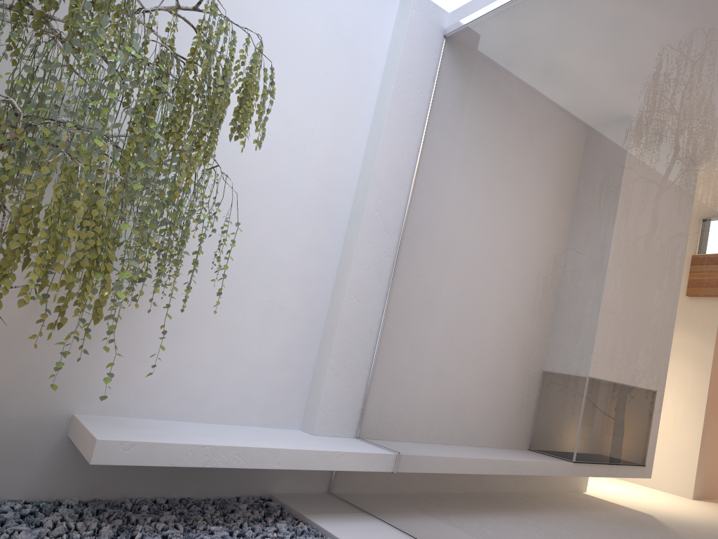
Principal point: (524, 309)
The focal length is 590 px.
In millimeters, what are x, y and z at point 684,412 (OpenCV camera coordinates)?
(599, 381, 2183)

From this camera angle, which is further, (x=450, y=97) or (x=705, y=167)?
(x=450, y=97)

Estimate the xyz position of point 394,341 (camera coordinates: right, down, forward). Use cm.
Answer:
(-81, 20, 369)

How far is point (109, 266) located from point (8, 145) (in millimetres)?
501

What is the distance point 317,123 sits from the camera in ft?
12.1

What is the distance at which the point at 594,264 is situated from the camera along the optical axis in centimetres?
265

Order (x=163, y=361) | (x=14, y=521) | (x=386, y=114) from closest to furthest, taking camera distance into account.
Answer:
(x=14, y=521), (x=163, y=361), (x=386, y=114)

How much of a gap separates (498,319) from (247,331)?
5.07ft

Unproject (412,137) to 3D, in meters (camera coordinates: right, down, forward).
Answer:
(-0.78, -1.15, 3.96)

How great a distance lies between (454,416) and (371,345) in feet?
3.23

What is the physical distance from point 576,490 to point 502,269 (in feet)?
3.99

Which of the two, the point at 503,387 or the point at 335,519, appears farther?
the point at 335,519

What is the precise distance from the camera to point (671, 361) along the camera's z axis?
227 cm

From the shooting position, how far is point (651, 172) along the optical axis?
8.34 ft

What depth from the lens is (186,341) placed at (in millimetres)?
3229

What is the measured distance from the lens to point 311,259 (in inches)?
146

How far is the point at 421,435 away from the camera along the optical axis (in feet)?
10.8

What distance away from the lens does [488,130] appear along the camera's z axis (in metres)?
3.48

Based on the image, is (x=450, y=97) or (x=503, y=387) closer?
(x=503, y=387)

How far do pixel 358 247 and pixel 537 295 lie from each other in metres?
1.44

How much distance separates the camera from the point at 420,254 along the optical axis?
146 inches

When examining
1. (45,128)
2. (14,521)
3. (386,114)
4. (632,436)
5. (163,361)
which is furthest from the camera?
(386,114)

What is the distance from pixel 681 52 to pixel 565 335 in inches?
52.3
